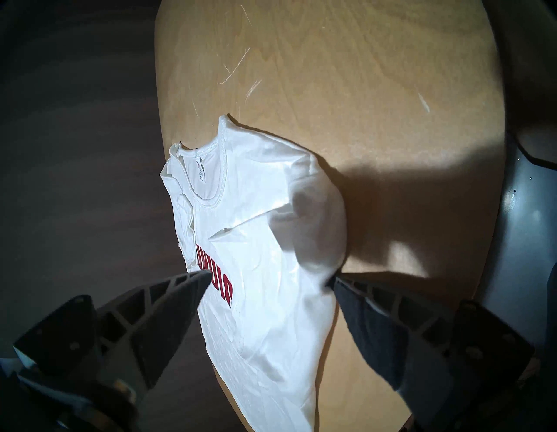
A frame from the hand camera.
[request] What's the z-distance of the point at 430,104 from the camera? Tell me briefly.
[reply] 6.2 cm, roughly.
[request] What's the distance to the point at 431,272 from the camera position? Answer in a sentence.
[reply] It's 7.4 cm away.
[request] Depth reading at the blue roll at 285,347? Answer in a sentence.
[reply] This image doesn't seem to have a blue roll in it.
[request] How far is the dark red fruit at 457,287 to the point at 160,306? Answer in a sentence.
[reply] The camera can't see the dark red fruit from here.
